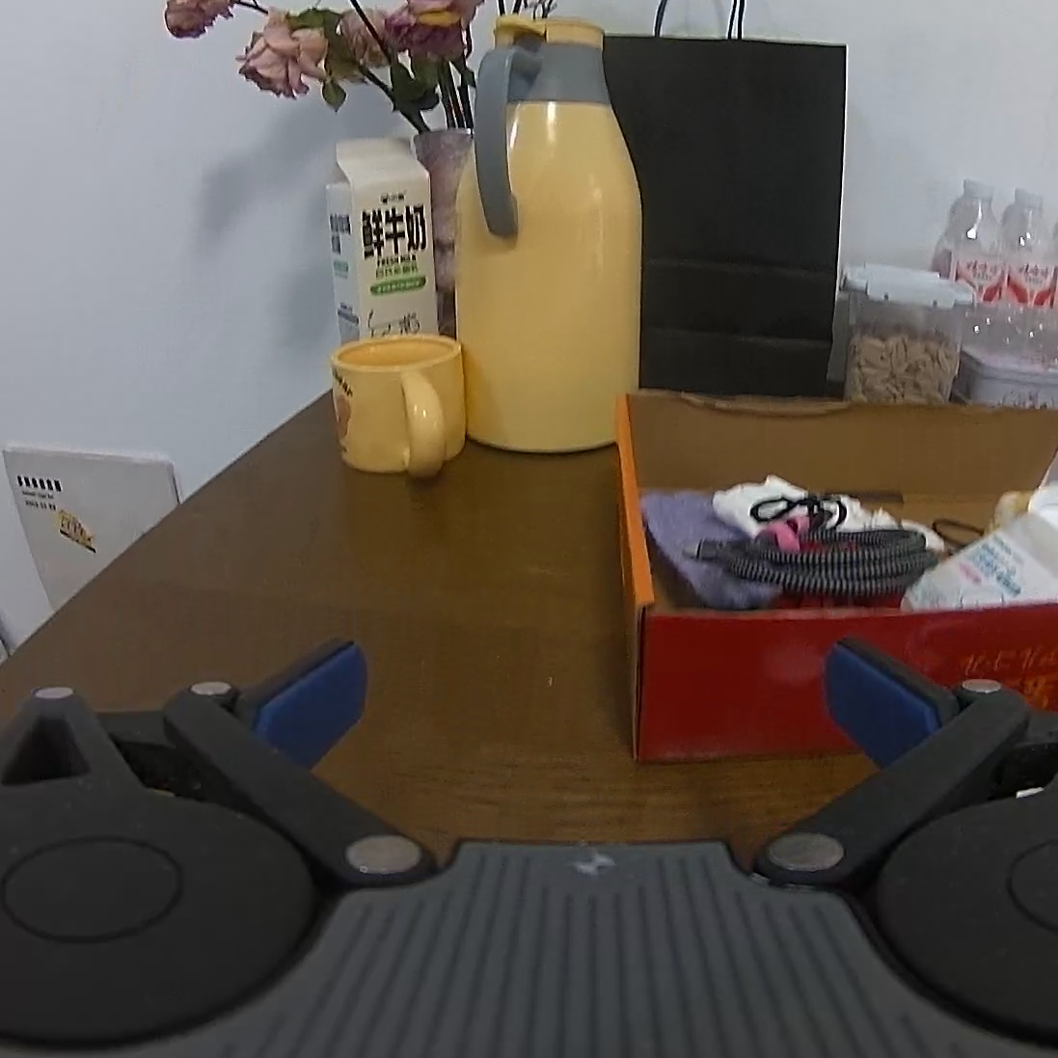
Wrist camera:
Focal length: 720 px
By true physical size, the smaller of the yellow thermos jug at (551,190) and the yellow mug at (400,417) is the yellow mug.
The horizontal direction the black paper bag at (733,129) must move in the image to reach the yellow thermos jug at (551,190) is left.
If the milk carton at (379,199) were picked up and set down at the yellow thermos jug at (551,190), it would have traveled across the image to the right.
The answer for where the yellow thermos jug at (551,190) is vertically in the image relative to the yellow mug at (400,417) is up.
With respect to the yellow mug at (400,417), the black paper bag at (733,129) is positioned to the right in the frame.
